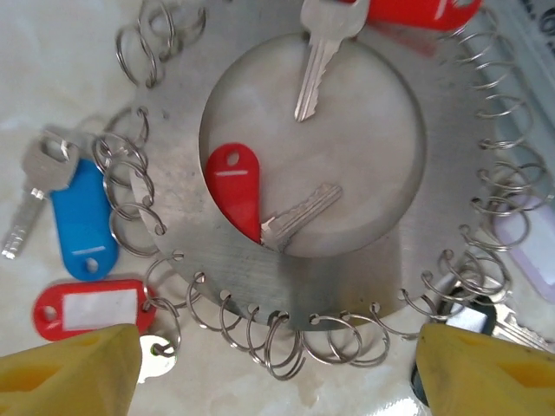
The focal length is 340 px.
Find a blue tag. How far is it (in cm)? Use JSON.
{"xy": [81, 205], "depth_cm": 13.4}
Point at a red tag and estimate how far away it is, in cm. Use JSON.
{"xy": [70, 309], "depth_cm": 13.5}
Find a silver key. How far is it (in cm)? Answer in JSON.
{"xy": [332, 22], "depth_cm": 13.2}
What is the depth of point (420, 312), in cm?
13.4
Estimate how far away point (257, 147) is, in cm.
13.6
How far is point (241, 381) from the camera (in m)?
0.134
